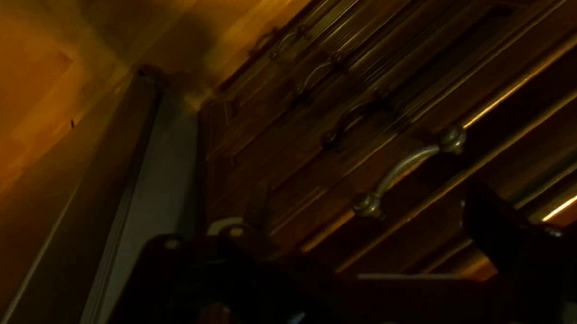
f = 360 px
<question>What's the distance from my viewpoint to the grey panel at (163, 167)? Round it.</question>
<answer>Approximately 26 in.</answer>
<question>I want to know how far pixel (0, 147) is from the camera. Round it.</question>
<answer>Approximately 39 in.</answer>
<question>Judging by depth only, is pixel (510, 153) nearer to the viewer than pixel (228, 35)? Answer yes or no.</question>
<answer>Yes.</answer>
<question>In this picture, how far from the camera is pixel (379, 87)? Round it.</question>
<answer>Approximately 18 in.</answer>
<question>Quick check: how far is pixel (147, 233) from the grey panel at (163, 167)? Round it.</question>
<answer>Approximately 7 in.</answer>
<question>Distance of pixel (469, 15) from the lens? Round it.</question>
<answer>Approximately 16 in.</answer>
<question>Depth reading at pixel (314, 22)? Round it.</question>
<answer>Approximately 31 in.</answer>
